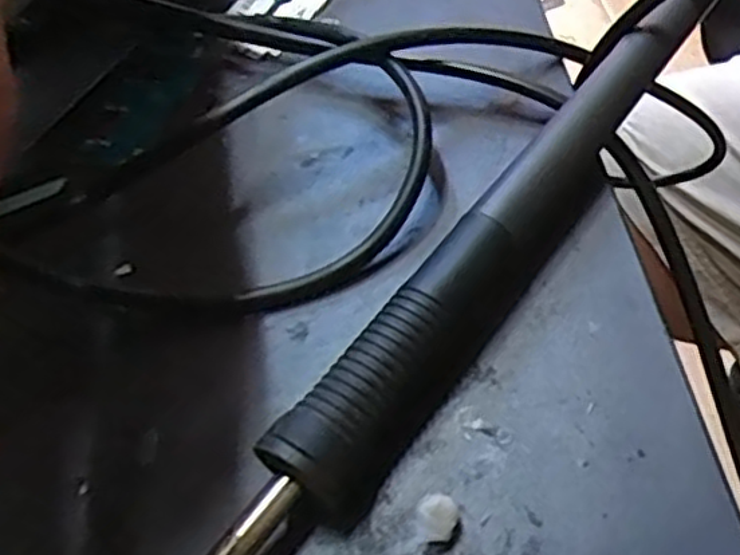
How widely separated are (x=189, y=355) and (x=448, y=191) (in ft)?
0.197

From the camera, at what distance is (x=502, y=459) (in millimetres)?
145

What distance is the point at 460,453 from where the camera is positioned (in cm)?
14.7

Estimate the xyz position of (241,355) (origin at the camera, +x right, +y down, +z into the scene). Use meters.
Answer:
(-0.022, 0.014, 0.170)

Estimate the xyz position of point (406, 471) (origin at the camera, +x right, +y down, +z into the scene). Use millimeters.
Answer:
(7, 32, 147)

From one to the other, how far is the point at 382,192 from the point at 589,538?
86mm

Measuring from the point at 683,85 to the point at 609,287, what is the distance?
1.307 feet

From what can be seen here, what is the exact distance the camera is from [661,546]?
130 mm

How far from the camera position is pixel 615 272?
16.2 centimetres

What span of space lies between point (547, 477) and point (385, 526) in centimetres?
2.7

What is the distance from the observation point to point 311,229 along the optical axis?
0.185 metres

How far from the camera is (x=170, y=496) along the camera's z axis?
153 millimetres

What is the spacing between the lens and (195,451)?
158 millimetres

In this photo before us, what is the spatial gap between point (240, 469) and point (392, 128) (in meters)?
0.083

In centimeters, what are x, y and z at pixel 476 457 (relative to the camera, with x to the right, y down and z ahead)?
(1.9, 3.0, 14.6)

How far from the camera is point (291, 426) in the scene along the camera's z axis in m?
0.140

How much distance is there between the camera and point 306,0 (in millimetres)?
231

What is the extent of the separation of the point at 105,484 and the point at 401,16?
5.13 inches
